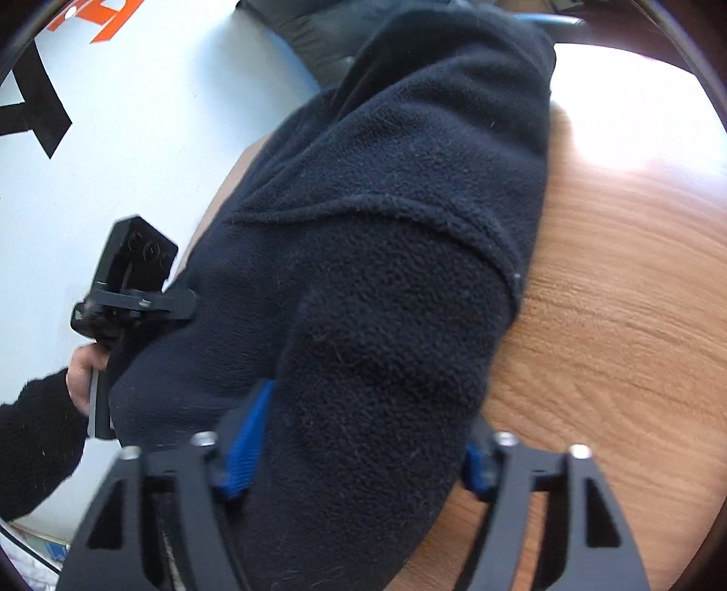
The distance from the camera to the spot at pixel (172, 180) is 25 inches.
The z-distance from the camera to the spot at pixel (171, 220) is 27 inches.
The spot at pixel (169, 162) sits 24 inches from the camera.
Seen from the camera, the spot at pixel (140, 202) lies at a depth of 23 inches.
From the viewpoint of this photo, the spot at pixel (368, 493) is 3 inches away.
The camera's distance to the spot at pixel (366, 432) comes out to 3 inches.
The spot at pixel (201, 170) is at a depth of 27 inches.
